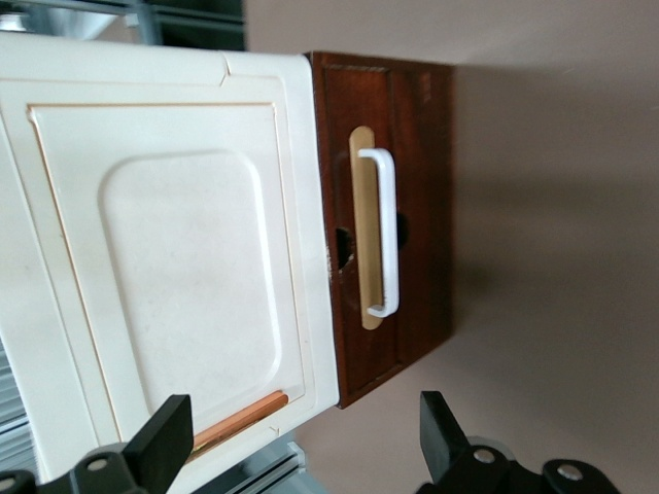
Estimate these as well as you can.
Q: Give the lateral move that would center the gripper on the handle @ [383, 159].
A: 0.060 meters right
Q: Would the gripper still be short of the handle @ [383, 159] after advancing 0.38 meters in the direction it points? (yes/no)
A: No
